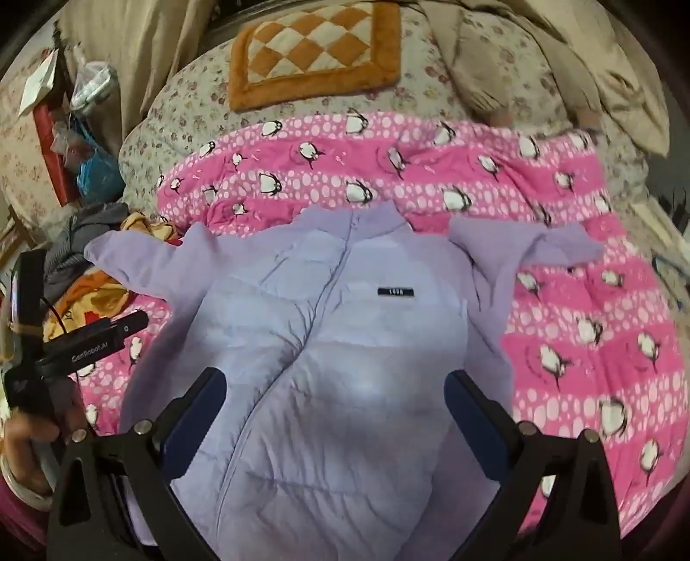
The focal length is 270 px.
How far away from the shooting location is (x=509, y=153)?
343 millimetres

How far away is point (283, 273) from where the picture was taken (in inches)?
14.28

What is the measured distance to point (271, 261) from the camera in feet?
1.236

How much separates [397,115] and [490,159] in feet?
0.610

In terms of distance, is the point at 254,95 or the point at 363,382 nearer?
the point at 363,382

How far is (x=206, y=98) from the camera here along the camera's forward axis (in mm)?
479

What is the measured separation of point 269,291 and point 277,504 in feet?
0.845

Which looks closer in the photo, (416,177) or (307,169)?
(416,177)

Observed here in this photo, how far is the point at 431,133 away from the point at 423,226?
0.176 m

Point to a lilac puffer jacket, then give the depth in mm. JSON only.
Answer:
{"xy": [345, 328], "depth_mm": 270}

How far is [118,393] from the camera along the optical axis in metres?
0.270

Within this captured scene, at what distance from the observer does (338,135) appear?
442mm

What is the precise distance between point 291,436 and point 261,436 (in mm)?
23

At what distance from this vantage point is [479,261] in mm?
294

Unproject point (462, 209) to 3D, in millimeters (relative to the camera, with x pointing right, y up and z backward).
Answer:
(222, 148, -404)

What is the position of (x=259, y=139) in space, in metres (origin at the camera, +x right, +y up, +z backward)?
(-0.158, 0.333, -0.483)

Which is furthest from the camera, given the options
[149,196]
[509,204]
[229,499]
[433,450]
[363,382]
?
[149,196]

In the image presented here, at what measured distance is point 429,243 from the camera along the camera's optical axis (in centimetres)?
38.8

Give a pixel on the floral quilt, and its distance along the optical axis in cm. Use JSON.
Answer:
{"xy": [181, 108], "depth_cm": 50.2}

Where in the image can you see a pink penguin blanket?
(582, 328)
